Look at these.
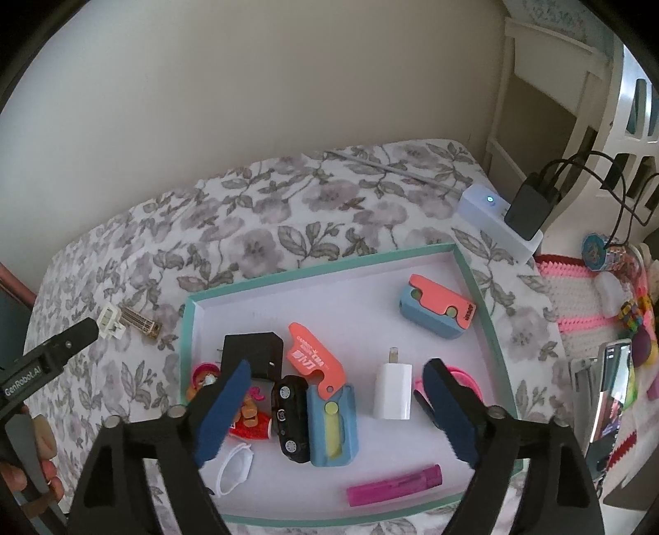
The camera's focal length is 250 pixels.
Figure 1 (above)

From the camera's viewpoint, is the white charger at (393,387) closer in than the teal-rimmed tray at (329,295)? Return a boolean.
true
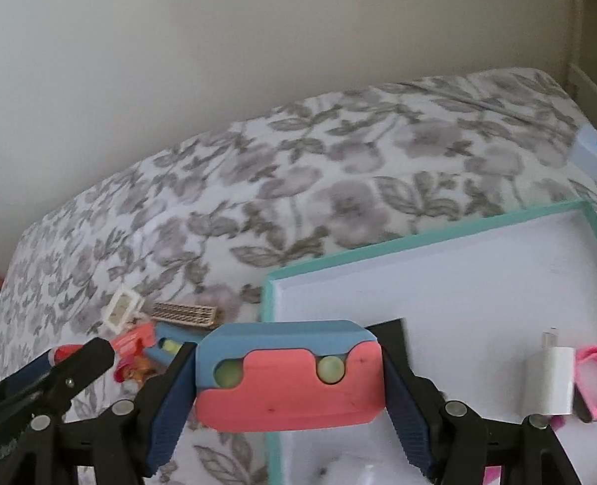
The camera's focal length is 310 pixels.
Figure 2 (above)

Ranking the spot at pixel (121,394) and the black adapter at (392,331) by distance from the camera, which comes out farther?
the spot at pixel (121,394)
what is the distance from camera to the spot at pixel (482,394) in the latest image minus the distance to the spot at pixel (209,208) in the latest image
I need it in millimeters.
roughly -183 millimetres
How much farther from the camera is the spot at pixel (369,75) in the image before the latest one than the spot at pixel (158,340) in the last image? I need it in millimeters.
45 millimetres
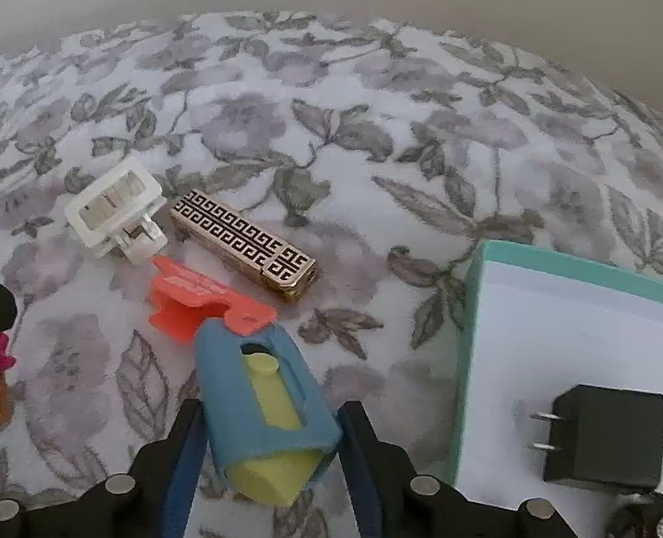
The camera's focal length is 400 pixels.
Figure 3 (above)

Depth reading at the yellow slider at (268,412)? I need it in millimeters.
roughly 97 millimetres
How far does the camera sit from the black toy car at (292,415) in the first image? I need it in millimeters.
roughly 178 millimetres
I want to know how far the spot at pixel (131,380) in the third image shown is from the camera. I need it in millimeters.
roughly 160 millimetres
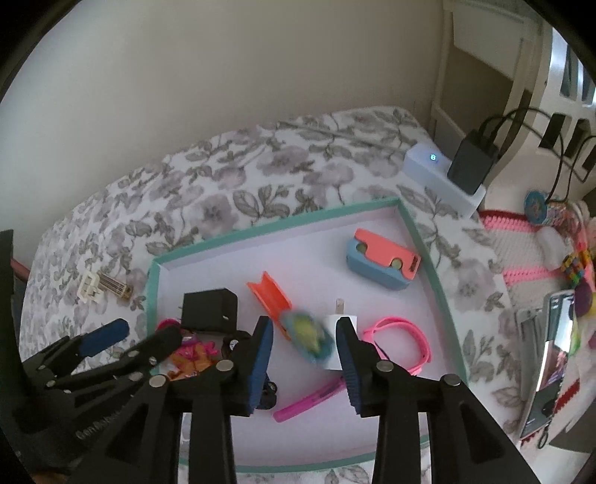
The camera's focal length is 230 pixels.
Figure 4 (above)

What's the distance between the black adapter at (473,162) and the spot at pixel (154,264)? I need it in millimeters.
roughly 378 millimetres
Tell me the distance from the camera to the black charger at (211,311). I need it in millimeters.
roughly 195 millimetres
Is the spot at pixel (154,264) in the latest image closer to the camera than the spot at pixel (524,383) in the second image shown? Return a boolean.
false
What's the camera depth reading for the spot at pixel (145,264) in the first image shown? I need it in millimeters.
roughly 323 millimetres
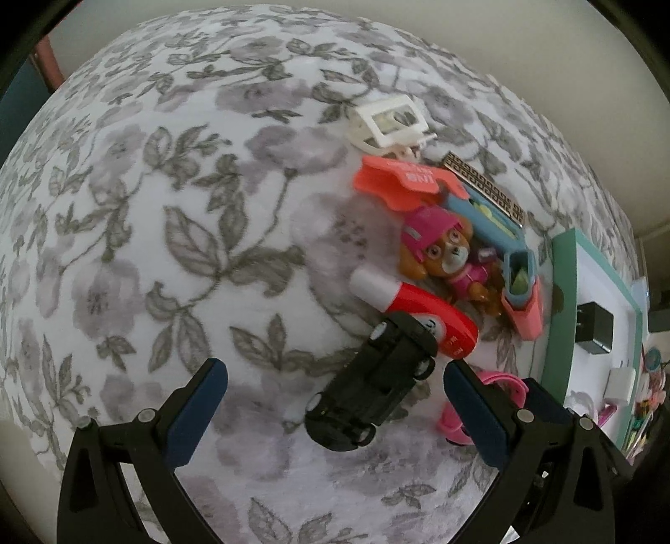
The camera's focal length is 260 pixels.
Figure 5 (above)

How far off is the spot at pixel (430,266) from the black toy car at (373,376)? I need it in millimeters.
roughly 65 millimetres
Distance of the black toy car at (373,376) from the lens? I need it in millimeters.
roughly 107 millimetres
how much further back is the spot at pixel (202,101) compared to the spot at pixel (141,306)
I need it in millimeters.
roughly 29 millimetres
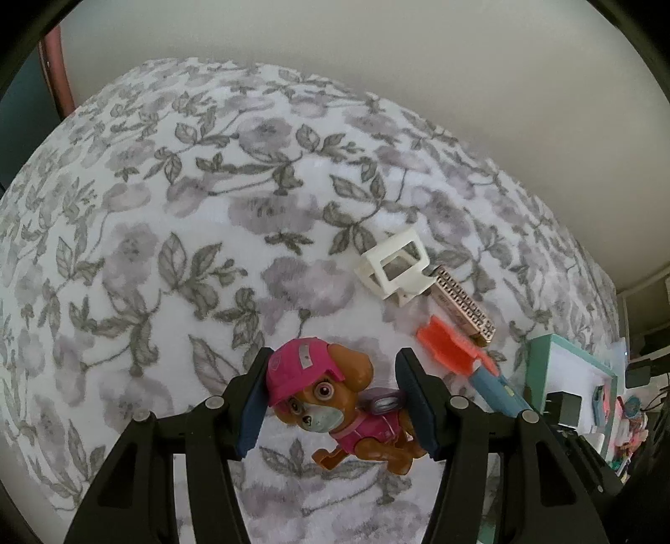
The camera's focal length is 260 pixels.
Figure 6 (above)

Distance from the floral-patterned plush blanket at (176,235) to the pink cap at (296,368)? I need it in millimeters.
roughly 164 millimetres
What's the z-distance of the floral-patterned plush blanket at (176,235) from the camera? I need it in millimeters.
roughly 180 millimetres
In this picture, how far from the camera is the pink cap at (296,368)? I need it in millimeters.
roughly 90 millimetres
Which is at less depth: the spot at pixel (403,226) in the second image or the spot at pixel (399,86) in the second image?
the spot at pixel (403,226) in the second image
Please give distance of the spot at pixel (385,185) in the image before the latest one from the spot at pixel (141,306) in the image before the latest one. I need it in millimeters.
roughly 161 millimetres
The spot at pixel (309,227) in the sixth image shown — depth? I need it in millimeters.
roughly 205 millimetres
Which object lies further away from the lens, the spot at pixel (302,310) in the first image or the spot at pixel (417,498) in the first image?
the spot at pixel (302,310) in the first image
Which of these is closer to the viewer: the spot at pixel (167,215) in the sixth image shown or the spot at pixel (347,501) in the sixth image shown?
the spot at pixel (347,501) in the sixth image shown
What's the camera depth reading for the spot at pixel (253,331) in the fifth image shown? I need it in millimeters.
roughly 129 millimetres
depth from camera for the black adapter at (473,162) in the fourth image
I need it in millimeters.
roughly 177 millimetres
